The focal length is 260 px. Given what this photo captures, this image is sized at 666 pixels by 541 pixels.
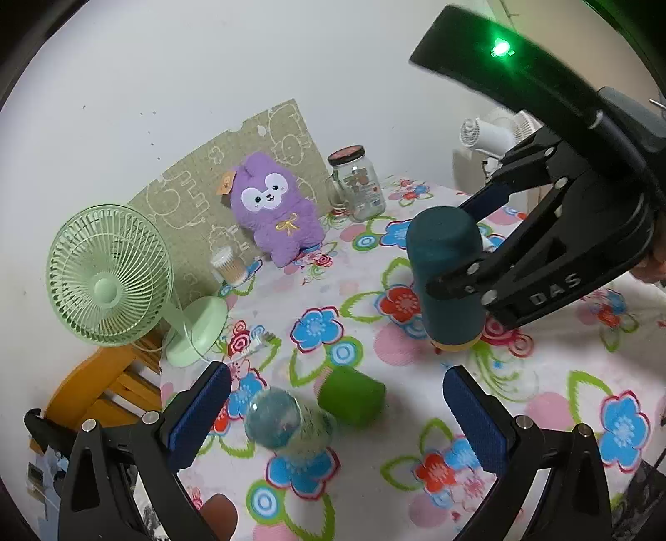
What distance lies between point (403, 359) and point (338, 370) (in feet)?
0.263

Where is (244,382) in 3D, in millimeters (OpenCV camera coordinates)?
(-131, 132, 335)

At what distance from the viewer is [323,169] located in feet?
1.825

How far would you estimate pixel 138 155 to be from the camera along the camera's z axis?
338mm

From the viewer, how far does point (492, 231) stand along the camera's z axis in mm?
349

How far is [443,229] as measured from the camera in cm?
15.3

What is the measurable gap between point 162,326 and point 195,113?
483 mm

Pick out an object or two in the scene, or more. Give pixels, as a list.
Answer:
- tablecloth (541,416)

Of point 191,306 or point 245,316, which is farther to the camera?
point 191,306

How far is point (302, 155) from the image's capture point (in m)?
0.516

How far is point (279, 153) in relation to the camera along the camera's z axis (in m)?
0.490

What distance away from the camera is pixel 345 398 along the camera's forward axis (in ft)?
0.711

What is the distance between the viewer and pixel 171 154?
0.377 m

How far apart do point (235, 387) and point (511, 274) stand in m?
0.359

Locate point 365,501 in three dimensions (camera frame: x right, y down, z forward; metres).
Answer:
(0.028, 0.196, 0.177)

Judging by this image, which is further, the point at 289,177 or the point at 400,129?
the point at 400,129

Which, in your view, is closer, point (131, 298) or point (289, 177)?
point (131, 298)

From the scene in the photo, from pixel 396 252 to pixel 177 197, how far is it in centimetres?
44.1
